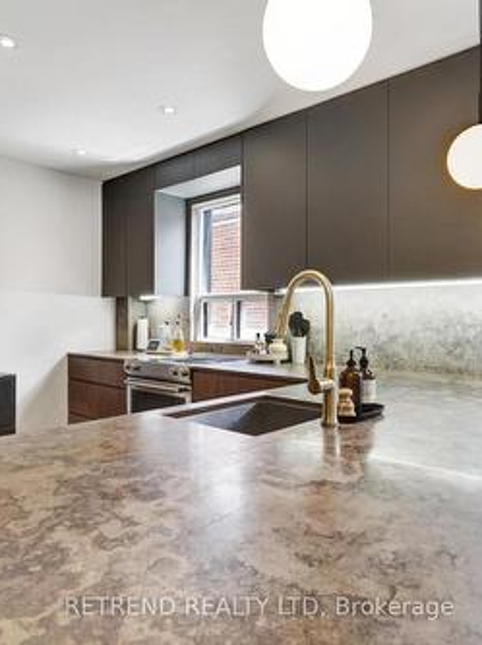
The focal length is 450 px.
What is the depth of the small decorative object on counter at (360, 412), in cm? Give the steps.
Opposite edges: (338, 416), (384, 410)
Actual size ~ 13.6 cm
Apparent size = sqrt((384 - 338)**2 + (416 - 410)**2) = 46 px
Depth = focal length * actual size / apparent size = 450 * 13.6 / 46 = 133.0 cm
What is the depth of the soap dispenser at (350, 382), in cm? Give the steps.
Opposite edges: (354, 349), (355, 416)
Actual size ~ 19.8 cm
Apparent size = sqrt((355 - 354)**2 + (416 - 349)**2) = 67 px
Depth = focal length * actual size / apparent size = 450 * 19.8 / 67 = 133.0 cm
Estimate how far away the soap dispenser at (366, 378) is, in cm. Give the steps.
Opposite edges: (365, 347), (370, 403)
Actual size ~ 18.6 cm
Apparent size = sqrt((370 - 365)**2 + (403 - 347)**2) = 56 px
Depth = focal length * actual size / apparent size = 450 * 18.6 / 56 = 149.5 cm
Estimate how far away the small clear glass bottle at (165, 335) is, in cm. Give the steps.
Opposite edges: (166, 320), (166, 350)
Actual size ~ 27.1 cm
Apparent size = 350 - 320 = 30 px
Depth = focal length * actual size / apparent size = 450 * 27.1 / 30 = 406.5 cm
